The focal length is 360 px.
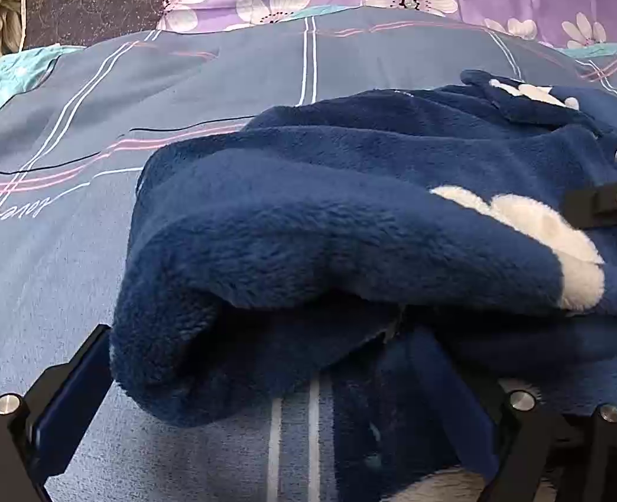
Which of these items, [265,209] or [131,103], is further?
[131,103]

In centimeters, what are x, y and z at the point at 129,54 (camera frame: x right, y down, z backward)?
(-30.0, -33.6, -49.6)

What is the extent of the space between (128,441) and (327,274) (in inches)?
3.77

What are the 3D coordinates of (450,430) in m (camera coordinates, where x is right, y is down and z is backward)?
(0.038, 0.047, -0.080)

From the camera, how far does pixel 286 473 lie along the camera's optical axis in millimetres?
99

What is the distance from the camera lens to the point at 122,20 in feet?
2.443

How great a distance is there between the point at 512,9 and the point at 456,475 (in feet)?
3.267

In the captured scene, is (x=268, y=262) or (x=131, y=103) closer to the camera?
(x=268, y=262)

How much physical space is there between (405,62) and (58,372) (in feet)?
1.660

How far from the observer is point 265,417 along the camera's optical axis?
11.4 centimetres

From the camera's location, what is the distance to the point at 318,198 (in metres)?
0.083

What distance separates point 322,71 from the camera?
43.7 centimetres

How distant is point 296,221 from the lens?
0.081 m

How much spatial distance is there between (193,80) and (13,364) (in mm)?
436

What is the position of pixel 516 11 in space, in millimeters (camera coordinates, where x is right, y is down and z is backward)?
(552, -579, -651)

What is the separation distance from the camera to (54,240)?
8.04 inches

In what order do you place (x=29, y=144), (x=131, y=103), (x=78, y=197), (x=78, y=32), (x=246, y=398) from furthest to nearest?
(x=78, y=32) → (x=131, y=103) → (x=29, y=144) → (x=78, y=197) → (x=246, y=398)

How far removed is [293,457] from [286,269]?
2.62 inches

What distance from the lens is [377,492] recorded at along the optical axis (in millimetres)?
92

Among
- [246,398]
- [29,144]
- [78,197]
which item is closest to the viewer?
[246,398]

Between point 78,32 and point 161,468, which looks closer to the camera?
point 161,468

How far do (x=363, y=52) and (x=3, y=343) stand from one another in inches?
21.40

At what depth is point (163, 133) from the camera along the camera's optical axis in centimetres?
30.9
